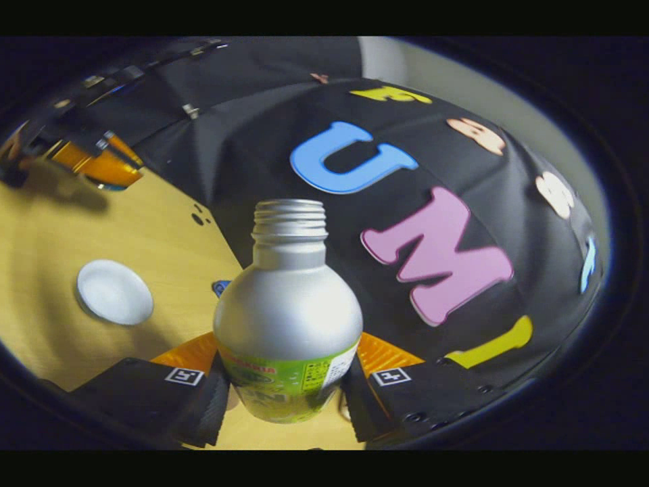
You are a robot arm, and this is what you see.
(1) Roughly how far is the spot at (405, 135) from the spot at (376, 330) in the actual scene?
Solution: The distance is about 0.623 metres.
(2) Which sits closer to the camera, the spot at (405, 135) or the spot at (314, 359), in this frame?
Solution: The spot at (314, 359), by the look of it.
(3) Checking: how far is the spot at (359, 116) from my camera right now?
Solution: It's 0.571 metres away.
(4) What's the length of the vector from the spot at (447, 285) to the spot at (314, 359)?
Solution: Around 0.474 metres.
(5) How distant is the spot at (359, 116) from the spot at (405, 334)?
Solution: 0.706 metres or so.
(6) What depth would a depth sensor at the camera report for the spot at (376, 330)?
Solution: It's 0.458 metres away.
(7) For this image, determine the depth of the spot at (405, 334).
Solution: Looks like 0.437 metres.
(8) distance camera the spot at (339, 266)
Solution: Looks like 0.518 metres.
